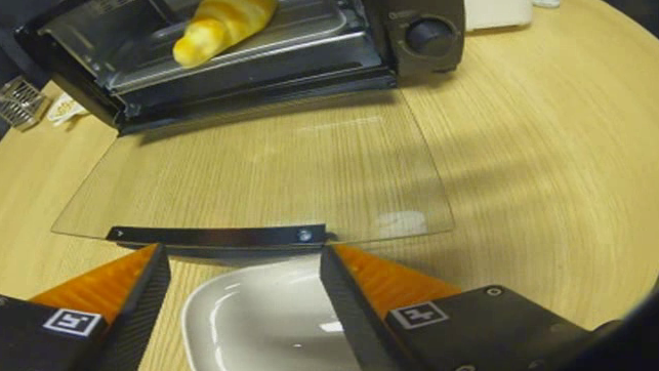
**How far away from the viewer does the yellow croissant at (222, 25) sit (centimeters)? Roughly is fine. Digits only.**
23

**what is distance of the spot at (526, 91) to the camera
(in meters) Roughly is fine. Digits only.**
0.24

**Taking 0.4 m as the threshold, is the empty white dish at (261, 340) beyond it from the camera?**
no

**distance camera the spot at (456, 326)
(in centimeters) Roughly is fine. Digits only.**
8

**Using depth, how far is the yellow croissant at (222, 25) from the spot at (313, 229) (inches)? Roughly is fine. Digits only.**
8

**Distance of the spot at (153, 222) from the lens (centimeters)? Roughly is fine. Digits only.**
25

